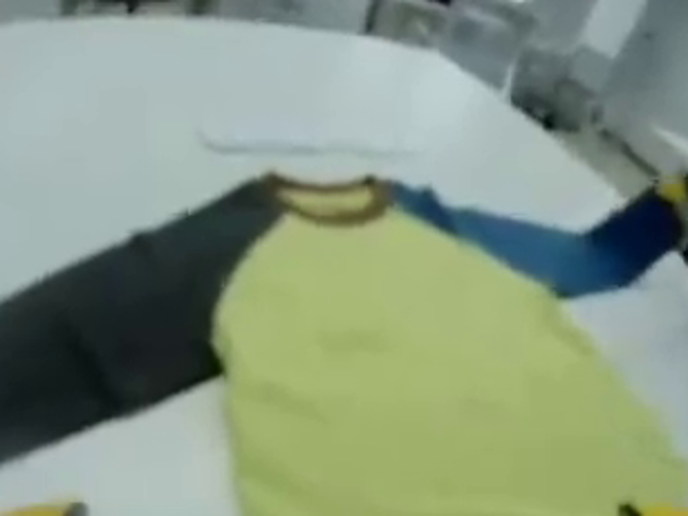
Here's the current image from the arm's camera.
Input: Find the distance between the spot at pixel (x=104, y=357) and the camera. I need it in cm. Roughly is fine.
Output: 27 cm
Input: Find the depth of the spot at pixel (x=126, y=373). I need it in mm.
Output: 263 mm
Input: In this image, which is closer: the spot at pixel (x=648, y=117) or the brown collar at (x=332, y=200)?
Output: The brown collar at (x=332, y=200)
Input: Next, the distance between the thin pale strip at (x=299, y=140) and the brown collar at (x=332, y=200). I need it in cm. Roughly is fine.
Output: 13 cm
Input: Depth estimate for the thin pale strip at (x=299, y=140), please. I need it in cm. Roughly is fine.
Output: 56 cm
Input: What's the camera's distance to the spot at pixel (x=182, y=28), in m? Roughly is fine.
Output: 0.83 m
